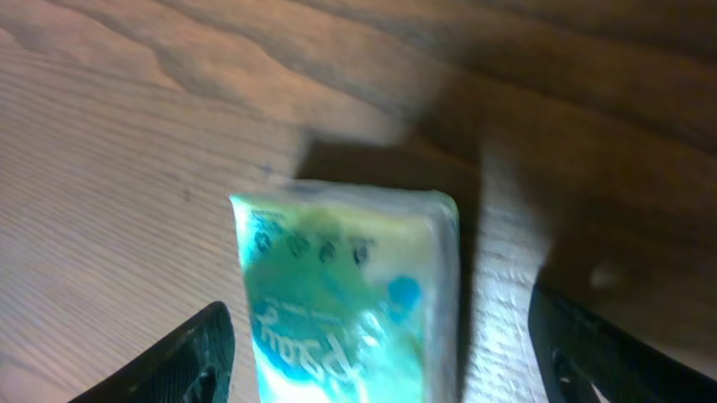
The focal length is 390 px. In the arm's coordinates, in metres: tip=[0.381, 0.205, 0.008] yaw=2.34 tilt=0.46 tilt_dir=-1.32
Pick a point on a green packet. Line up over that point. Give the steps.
Green packet: at (348, 260)
Where the gripper would land: (370, 328)
Gap right in the picture ≈ -0.001 m
Gap up in the picture ≈ 0.022 m
Picture right, in the arm's axes = (cos(yaw), sin(yaw)) = (cos(2.34), sin(2.34)) = (-0.696, 0.718)
Picture up, in the arm's axes = (-sin(yaw), cos(yaw)) = (-0.718, -0.696)
Move = gap right × picture right + gap up × picture up = -0.001 × (-0.696, 0.718) + 0.022 × (-0.718, -0.696) = (-0.015, -0.016) m
New position = tip + move = (0.381, 0.205) + (-0.015, -0.016) = (0.366, 0.189) m
Length of the move = √((-0.015)² + (-0.016)²) = 0.022 m
Already lined up (within 0.02 m)? 0.022 ≥ 0.02, so no
